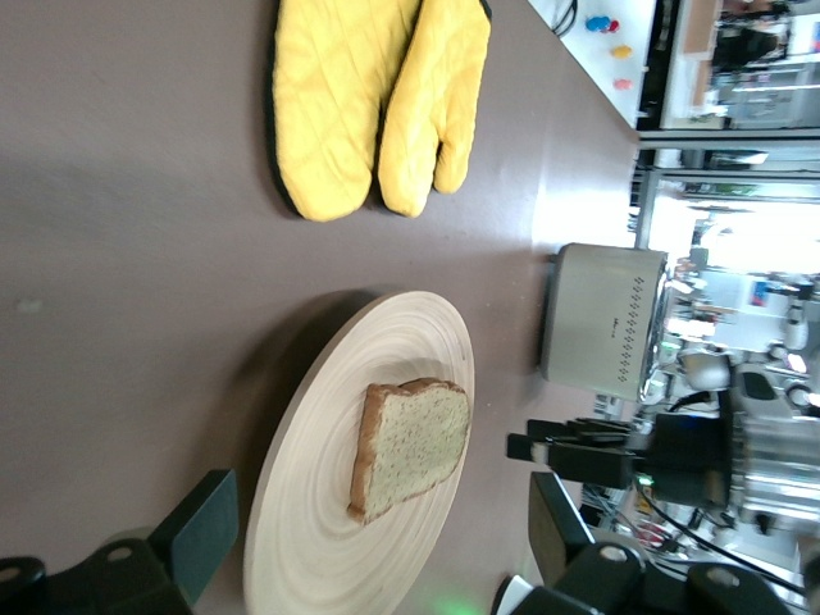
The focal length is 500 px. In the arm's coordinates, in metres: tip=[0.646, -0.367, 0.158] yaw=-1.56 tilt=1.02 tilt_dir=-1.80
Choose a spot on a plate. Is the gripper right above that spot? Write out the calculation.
Plate: at (314, 563)
Spot straight below the gripper: (121, 392)
Gap right in the picture: about 0.102 m
Gap up in the picture: about -0.180 m
Picture right, in the arm's axes = (cos(yaw), sin(yaw)) = (cos(-1.56), sin(-1.56)) = (0.011, -1.000)
Picture up, in the arm's axes = (-sin(yaw), cos(yaw)) = (1.000, 0.011)
Move = gap right * picture right + gap up * picture up = 0.102 * (0.011, -1.000) + (-0.180) * (1.000, 0.011) = (-0.179, -0.104) m
Goal = tip + move = (0.646, -0.367) + (-0.179, -0.104) = (0.467, -0.471) m
Length of the move = sqrt((-0.179)^2 + (-0.104)^2) = 0.207 m
Lined up (within 0.02 m)? 0.207 >= 0.02, so no
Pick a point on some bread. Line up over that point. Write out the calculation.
Bread: at (414, 429)
Spot straight below the gripper: (121, 392)
Gap right in the picture: about 0.225 m
Gap up in the picture: about -0.124 m
Picture right, in the arm's axes = (cos(yaw), sin(yaw)) = (cos(-1.56), sin(-1.56)) = (0.011, -1.000)
Picture up, in the arm's axes = (-sin(yaw), cos(yaw)) = (1.000, 0.011)
Move = gap right * picture right + gap up * picture up = 0.225 * (0.011, -1.000) + (-0.124) * (1.000, 0.011) = (-0.122, -0.226) m
Goal = tip + move = (0.646, -0.367) + (-0.122, -0.226) = (0.524, -0.593) m
Length of the move = sqrt((-0.122)^2 + (-0.226)^2) = 0.257 m
Lined up before the move (within 0.02 m)? 0.257 >= 0.02, so no
